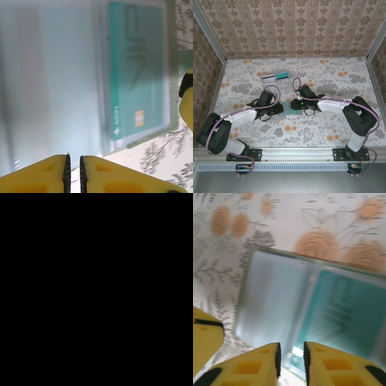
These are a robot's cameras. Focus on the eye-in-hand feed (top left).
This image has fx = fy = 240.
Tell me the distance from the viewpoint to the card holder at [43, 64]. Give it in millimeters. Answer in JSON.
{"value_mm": 120}
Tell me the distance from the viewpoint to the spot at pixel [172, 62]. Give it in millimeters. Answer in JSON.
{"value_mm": 192}
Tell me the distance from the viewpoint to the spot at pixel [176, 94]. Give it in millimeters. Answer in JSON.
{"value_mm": 199}
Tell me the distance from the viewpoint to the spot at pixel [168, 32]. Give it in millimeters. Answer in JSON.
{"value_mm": 186}
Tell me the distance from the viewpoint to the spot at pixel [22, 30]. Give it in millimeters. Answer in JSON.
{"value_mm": 111}
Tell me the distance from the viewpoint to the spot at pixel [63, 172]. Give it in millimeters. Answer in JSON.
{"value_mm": 75}
